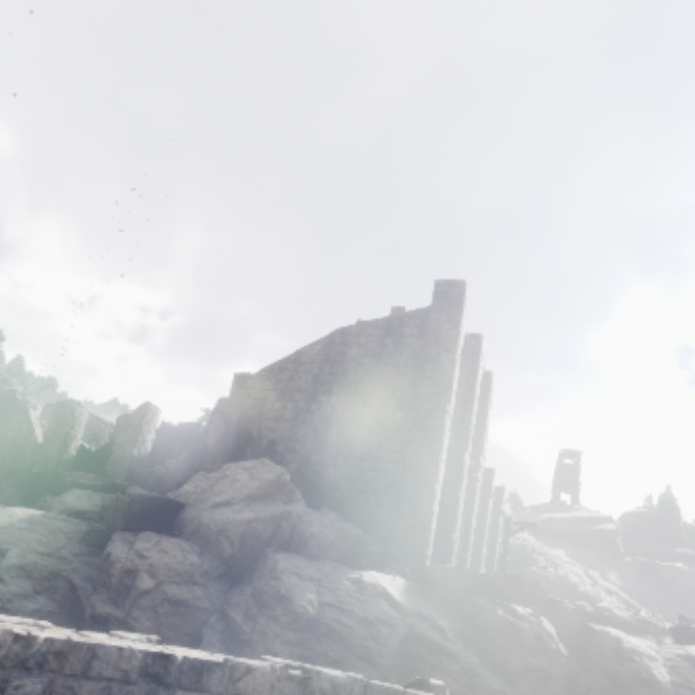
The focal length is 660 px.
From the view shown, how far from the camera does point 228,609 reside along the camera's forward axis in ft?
60.2

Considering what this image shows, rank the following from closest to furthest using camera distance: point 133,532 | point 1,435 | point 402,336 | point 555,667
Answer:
point 555,667
point 133,532
point 402,336
point 1,435

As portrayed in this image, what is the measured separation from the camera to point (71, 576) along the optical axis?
20083 mm

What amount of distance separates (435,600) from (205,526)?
7775mm

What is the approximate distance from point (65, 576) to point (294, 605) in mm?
8122

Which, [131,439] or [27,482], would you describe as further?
[131,439]

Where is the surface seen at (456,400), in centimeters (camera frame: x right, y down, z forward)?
(488, 266, 3087)

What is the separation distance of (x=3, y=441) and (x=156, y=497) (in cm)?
1730

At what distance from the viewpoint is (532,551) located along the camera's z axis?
48234mm

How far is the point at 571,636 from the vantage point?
21.3 m

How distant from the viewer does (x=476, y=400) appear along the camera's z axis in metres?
33.4

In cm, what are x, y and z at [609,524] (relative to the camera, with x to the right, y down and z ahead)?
(3102, 2179, 8052)

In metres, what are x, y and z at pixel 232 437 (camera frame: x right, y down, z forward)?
(-5.34, 4.32, 29.79)

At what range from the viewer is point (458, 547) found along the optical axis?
32.9 m

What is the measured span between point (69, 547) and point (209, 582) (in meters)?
6.08

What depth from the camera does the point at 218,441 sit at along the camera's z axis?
29909mm

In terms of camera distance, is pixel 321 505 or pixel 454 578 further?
pixel 321 505

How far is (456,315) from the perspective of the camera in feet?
95.2

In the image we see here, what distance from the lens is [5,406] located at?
35.4 meters

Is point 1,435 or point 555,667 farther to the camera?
point 1,435

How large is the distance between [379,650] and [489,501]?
23.0 m

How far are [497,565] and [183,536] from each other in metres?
31.6

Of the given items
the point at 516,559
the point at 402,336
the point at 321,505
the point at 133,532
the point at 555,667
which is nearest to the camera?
the point at 555,667
